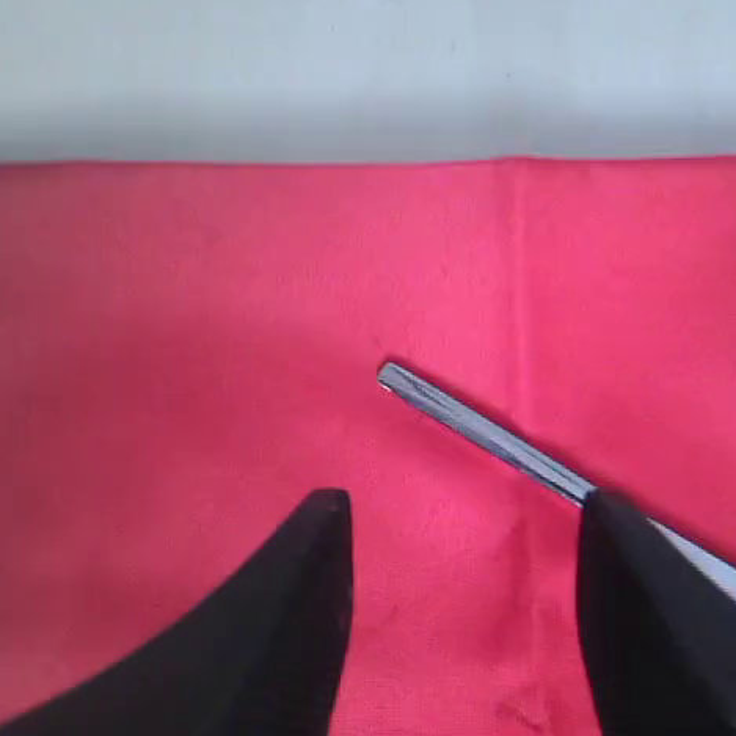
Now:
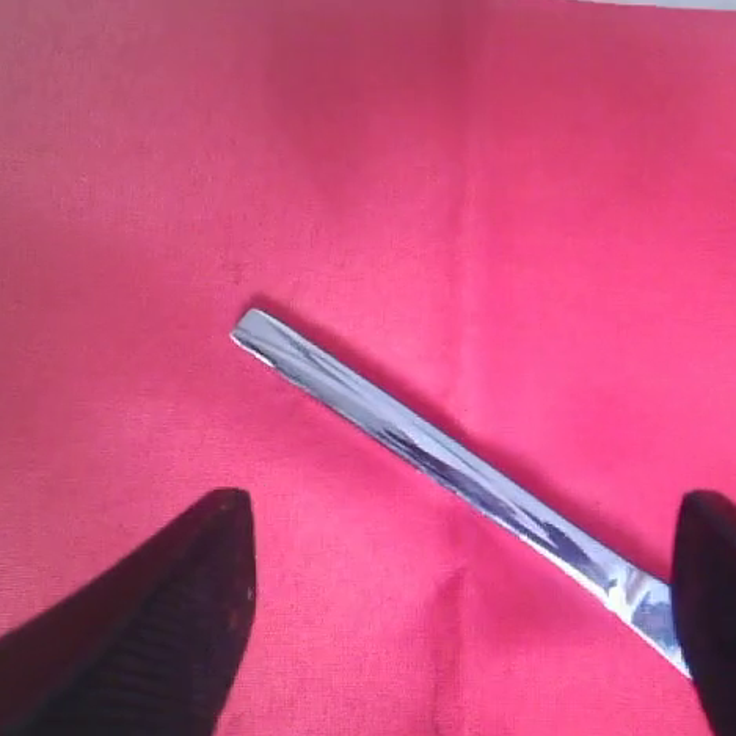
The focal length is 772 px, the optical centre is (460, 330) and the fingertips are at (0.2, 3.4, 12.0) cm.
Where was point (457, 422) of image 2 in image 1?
[519, 426]
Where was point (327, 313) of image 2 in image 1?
[433, 362]
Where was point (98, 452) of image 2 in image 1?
[298, 459]
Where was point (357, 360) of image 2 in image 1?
[454, 391]
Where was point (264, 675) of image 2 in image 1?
[410, 581]
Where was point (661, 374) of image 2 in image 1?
[650, 391]
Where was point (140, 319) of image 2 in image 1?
[320, 374]
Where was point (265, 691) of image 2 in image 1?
[412, 590]
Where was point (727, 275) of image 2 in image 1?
[689, 326]
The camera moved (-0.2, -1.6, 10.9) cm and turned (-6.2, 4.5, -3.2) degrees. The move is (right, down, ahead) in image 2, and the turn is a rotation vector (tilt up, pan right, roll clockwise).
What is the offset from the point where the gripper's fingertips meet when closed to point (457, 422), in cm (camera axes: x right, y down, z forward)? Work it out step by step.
In image 1: (519, 426)
Lens distortion: small
With the camera's turn undone = (519, 426) rotated by (6.2, -4.5, 3.2) degrees = (455, 343)
Parallax in y = 343 - 422 = -79 px
Pixels from centre = 343 - 330 = 13 px
Depth = (focal length * move down - pixels from centre * move ahead) / parallax = (772 * (-1.6) - 13 * 10.9) / (-79) = (-1235.2 - 141.7) / (-79) = -1376.9 / (-79) = 17.4 cm
Right of the camera = (x - centre x) * depth / focal length = (457 - 460) * 17.4 / 772 = -0.1 cm
Down from the camera = (y - centre y) * depth / focal length = (422 - 330) * 17.4 / 772 = 2.1 cm
Offset = (right, down, depth) - fingertips = (-0.1, 2.1, 17.4) - (0.2, 3.4, 12.0) = (-0.3, -1.3, 5.4) cm
If I closed now, would that point be between the fingertips? no
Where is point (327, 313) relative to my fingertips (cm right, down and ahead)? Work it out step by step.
In image 1: (433, 362)
Lens distortion: small
With the camera's turn undone = (433, 362) rotated by (6.2, -4.5, 3.2) degrees = (372, 275)
Parallax in x = 372 - 327 = 45 px
Pixels from centre = 372 - 460 = -88 px
Depth = (focal length * move right - pixels from centre * move ahead) / parallax = (772 * (-0.2) - (-88) * 10.9) / 45 = (-154.4 - (-959.2)) / 45 = 804.8 / 45 = 17.9 cm
Right of the camera = (x - centre x) * depth / focal length = (327 - 460) * 17.9 / 772 = -3.1 cm
Down from the camera = (y - centre y) * depth / focal length = (313 - 330) * 17.9 / 772 = -0.4 cm
Offset = (right, down, depth) - fingertips = (-3.1, -0.4, 17.9) - (0.2, 3.4, 12.0) = (-3.3, -3.8, 5.9) cm
If I closed now, would that point be between the fingertips? no
